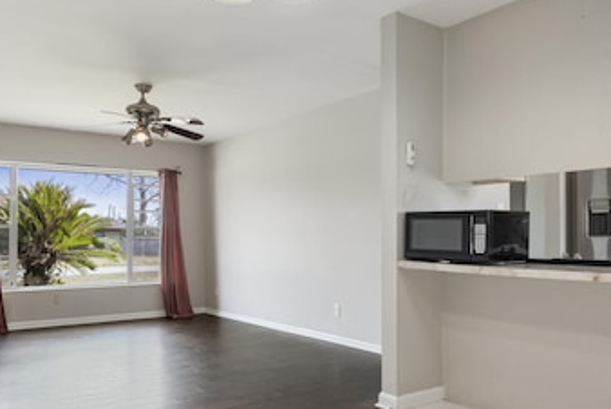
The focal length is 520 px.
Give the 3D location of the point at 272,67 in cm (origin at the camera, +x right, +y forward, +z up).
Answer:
(-31, 456, 116)

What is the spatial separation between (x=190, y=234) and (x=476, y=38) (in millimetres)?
5126

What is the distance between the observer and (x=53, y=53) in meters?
3.94

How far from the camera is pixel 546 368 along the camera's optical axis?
318cm

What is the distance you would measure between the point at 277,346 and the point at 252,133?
117 inches

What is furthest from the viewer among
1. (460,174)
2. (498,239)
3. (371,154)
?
(371,154)

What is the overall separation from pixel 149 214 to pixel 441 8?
520 cm

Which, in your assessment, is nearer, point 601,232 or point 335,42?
point 601,232

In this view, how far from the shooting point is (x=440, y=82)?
3.79m

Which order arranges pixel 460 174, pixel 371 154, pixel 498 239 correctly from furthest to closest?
pixel 371 154, pixel 460 174, pixel 498 239

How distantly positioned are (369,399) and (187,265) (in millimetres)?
4578

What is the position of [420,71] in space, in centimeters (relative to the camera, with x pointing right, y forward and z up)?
(74, 366, 87)

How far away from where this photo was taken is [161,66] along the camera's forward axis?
4364mm

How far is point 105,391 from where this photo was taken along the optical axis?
3.62m

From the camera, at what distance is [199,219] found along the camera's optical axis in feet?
25.5

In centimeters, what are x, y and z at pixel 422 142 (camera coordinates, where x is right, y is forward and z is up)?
(76, 362, 40)

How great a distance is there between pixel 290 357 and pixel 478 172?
2446mm

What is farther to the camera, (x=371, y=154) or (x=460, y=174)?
(x=371, y=154)

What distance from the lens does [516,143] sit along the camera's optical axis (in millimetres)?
3404

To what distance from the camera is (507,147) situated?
11.3ft

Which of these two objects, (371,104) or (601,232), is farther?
(371,104)

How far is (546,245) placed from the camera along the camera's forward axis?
11.0 ft

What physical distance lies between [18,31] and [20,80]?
116cm
